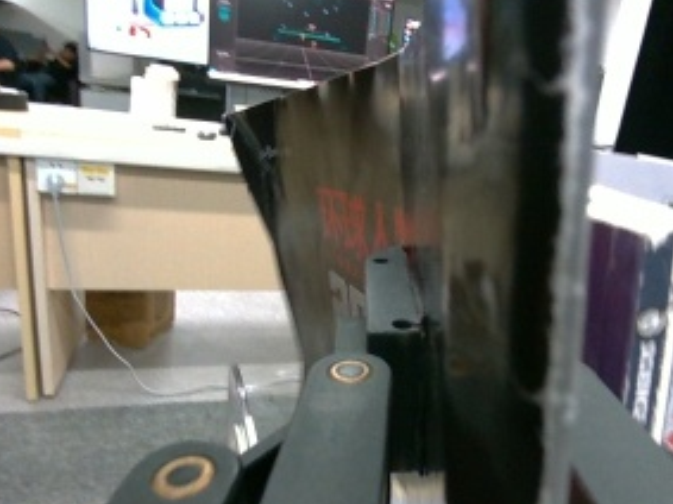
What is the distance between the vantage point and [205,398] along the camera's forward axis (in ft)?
5.129

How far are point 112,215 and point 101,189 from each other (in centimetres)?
7.2

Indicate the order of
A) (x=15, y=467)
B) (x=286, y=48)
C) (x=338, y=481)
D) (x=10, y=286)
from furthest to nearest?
1. (x=286, y=48)
2. (x=10, y=286)
3. (x=15, y=467)
4. (x=338, y=481)

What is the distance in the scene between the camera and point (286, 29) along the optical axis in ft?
5.444

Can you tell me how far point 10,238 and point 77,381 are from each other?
48.5cm

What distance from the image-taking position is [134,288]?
56.67 inches

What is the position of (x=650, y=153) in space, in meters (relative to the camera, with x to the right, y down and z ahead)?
(0.836, -0.263, 1.303)

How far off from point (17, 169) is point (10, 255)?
223 mm

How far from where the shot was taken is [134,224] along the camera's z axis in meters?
1.376

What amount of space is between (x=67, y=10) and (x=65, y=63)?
14.61 inches

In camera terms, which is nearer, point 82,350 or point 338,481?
point 338,481

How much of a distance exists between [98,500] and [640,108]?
160.3cm

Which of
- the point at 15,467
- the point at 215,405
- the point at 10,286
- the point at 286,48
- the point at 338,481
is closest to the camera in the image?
the point at 338,481

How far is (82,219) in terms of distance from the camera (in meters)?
1.342

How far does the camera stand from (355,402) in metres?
0.067

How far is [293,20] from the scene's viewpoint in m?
1.655

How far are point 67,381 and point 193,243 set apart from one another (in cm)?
58.2

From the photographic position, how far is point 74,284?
55.22 inches

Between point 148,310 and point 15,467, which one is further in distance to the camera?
point 148,310

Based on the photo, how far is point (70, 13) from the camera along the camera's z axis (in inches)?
153.36

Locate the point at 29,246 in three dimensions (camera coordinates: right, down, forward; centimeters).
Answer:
(-75.3, -1.5, 133.1)

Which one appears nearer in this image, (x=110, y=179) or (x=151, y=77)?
(x=110, y=179)

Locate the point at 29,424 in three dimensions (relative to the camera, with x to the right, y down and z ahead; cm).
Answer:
(-78.0, 44.2, 137.6)
